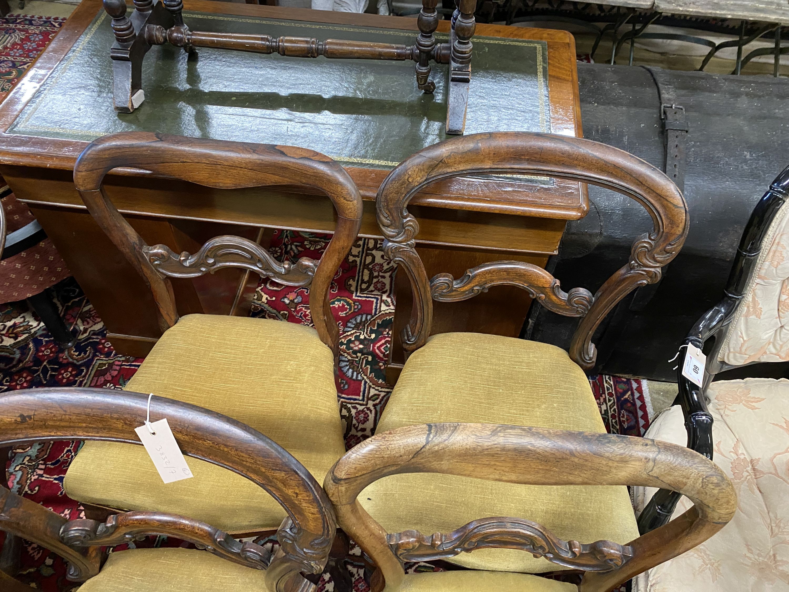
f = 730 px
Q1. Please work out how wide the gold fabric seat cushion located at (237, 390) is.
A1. Best guess: 0.47m.

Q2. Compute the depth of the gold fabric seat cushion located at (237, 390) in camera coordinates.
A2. Around 1.23m.

